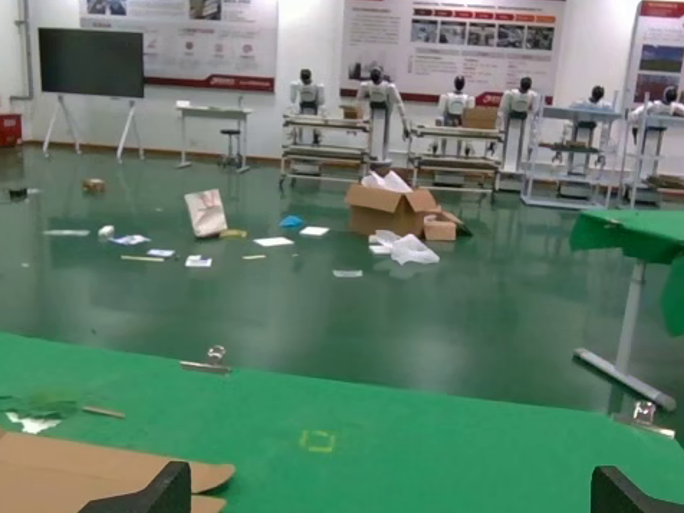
Tell me the distance from the camera to the spot at pixel (267, 279). Roughly is fine.
3.5 meters
Tell me the distance from the camera to the spot at pixel (562, 229). Roughly is fine.
4.7 meters
Tell me the distance from the camera to the spot at pixel (334, 25). Roughly is fine.
6.4 meters
Tell me the distance from the camera to the spot at pixel (480, 325). Roughly is fine.
2.9 meters
Tell me the distance from the camera to the spot at pixel (479, 164). Roughly is fine.
5.6 meters
